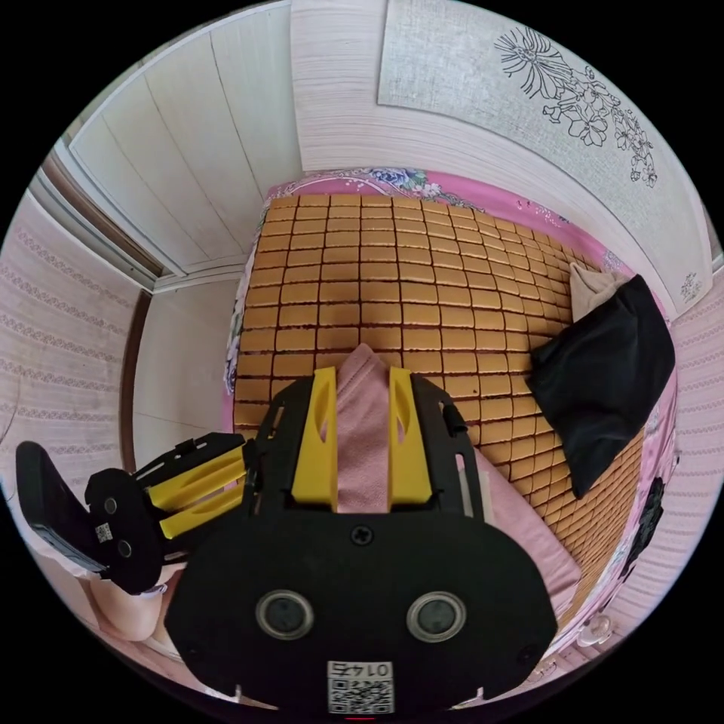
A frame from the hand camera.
Looking through the camera, point column 421, row 331 is about 25.6 cm away.
Between point column 284, row 214 and point column 494, row 448, the object deeper in the scene is point column 284, row 214.
Measured from the camera, point column 480, row 211 is 30.6 cm away.
